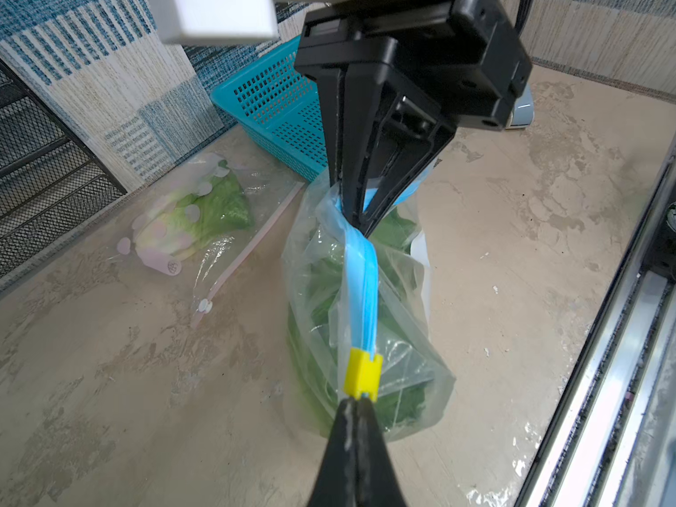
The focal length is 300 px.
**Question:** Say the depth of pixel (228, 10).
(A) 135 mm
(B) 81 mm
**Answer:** (B) 81 mm

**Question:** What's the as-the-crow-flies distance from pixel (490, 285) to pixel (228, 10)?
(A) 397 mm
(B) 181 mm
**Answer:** (A) 397 mm

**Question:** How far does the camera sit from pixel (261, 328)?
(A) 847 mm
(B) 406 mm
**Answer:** (B) 406 mm

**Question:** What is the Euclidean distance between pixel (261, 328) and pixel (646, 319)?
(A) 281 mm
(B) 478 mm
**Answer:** (B) 478 mm

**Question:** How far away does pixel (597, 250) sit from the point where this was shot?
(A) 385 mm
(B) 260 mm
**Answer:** (A) 385 mm

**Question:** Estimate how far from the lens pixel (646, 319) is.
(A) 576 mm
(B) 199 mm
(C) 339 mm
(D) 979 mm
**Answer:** (C) 339 mm

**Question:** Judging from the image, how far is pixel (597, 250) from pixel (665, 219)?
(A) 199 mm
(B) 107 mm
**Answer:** (B) 107 mm

